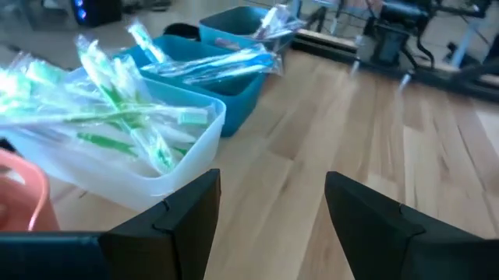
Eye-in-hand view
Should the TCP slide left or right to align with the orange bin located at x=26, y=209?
Left
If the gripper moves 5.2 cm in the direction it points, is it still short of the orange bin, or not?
Yes
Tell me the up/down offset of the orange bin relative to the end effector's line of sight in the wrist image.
Down: 6 cm
